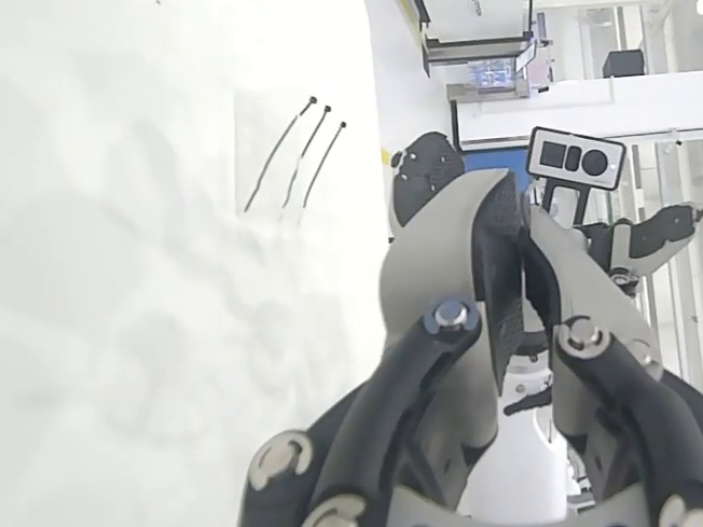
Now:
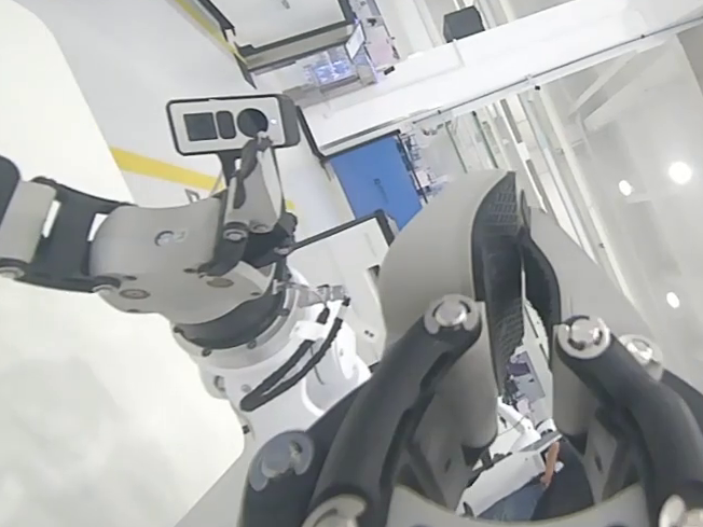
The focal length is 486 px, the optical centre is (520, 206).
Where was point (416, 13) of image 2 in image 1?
[578, 43]
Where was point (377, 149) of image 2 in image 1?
[508, 158]
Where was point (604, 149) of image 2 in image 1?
out of view
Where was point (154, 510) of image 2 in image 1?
hidden
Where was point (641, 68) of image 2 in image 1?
out of view
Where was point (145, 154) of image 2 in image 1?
hidden
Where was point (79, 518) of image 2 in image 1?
hidden
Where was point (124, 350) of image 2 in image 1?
[351, 296]
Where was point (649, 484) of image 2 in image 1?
on the gripper
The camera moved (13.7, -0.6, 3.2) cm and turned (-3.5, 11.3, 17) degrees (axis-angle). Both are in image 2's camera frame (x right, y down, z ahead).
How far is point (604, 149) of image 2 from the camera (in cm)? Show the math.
Same point in image 1: out of view, so can't triangulate
Depth by eye ≈ 500.4 cm
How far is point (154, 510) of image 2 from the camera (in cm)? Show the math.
Same point in image 1: hidden, so can't triangulate
Depth by eye ≈ 43.9 cm
